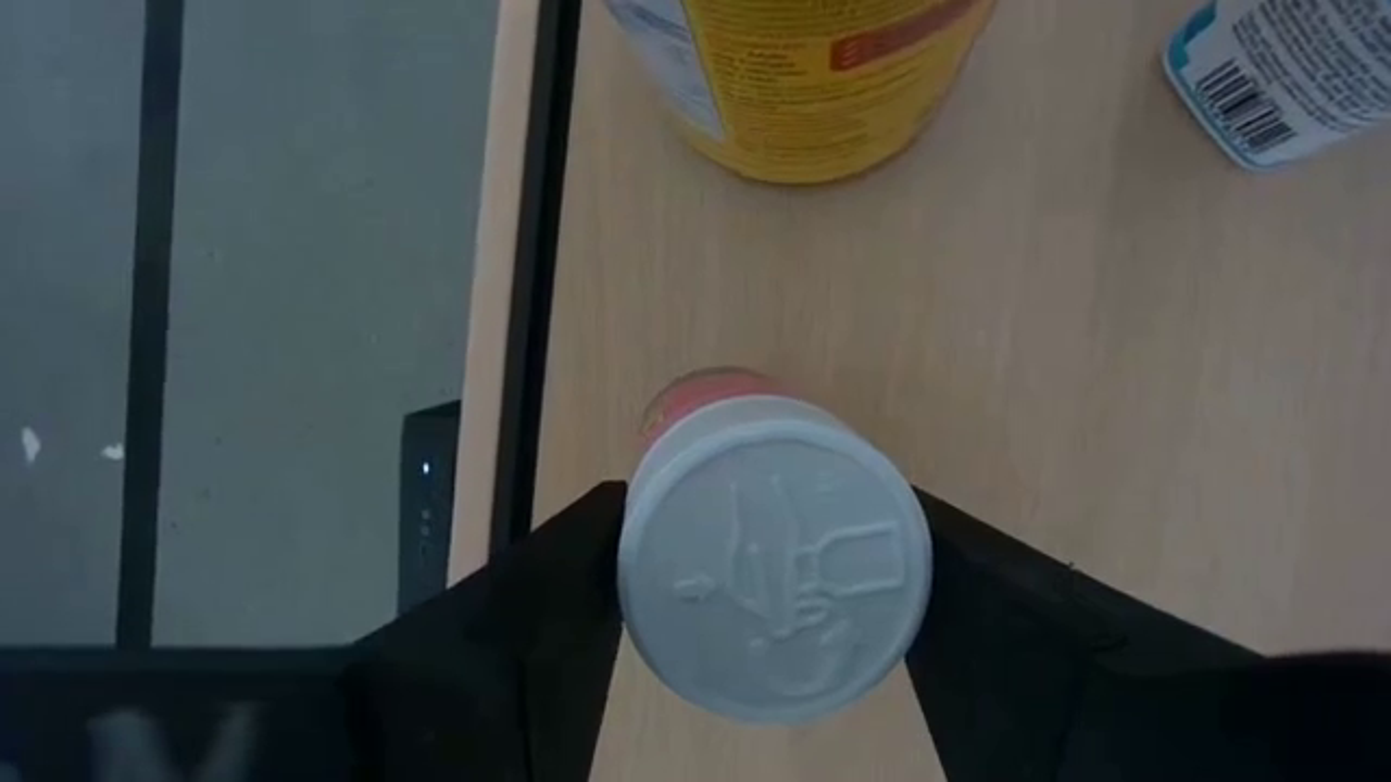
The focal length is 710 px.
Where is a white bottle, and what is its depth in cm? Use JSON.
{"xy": [1276, 64], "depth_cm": 12.6}
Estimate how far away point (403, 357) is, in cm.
111.5
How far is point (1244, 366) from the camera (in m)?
0.151
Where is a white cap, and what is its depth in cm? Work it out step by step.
Location: (774, 546)
Edge pixels: (620, 559), (929, 559)
Apparent span = 929 − 620 = 309 px
Physical span ≈ 3.7 cm
Depth = focal length × physical span ÷ apparent span = 710 × 3.7 ÷ 309 = 8.5 cm
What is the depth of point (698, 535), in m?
0.084
